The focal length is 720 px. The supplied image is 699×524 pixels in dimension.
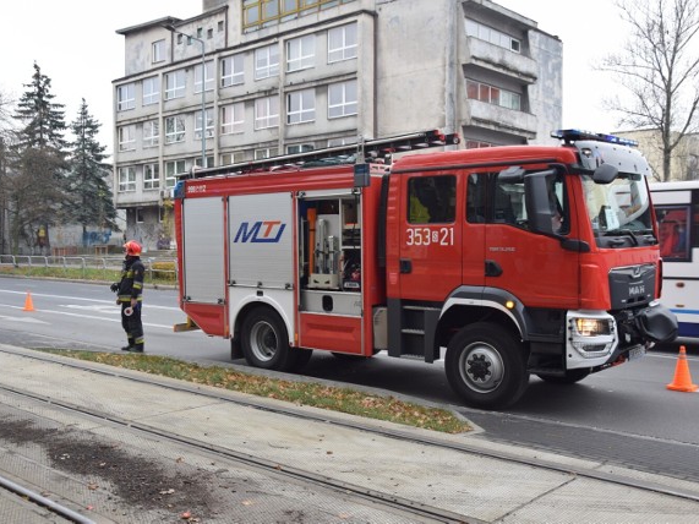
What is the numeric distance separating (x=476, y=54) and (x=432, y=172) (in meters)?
34.3

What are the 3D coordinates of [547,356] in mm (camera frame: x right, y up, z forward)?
(2098, -1004, 7595)

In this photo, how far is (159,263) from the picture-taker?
3221cm

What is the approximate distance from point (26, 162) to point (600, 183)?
44.4m

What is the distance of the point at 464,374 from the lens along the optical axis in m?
8.13

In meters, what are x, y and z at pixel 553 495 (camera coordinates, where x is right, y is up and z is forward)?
(1.43, -1.63, 5.03)

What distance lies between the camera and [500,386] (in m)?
7.80

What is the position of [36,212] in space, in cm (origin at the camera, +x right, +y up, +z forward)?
(-2069, 327, 4726)

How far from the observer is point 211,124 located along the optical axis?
5214 centimetres

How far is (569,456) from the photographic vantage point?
241 inches

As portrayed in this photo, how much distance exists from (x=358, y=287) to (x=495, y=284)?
77.3 inches

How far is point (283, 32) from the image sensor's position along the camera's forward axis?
46544 millimetres

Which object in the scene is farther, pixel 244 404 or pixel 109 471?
pixel 244 404

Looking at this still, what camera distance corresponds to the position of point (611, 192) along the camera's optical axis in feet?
25.7

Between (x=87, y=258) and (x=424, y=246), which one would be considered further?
(x=87, y=258)

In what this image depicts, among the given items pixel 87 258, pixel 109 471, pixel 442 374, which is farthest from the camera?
pixel 87 258

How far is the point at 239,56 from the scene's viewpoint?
50.2 metres

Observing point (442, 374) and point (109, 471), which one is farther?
point (442, 374)

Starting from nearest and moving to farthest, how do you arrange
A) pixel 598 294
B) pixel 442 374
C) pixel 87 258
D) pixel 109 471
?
pixel 109 471 → pixel 598 294 → pixel 442 374 → pixel 87 258

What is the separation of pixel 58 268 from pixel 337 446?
1462 inches

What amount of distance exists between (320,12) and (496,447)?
143 feet

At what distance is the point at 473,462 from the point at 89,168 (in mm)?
69340

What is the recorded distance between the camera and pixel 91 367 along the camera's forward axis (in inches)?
386
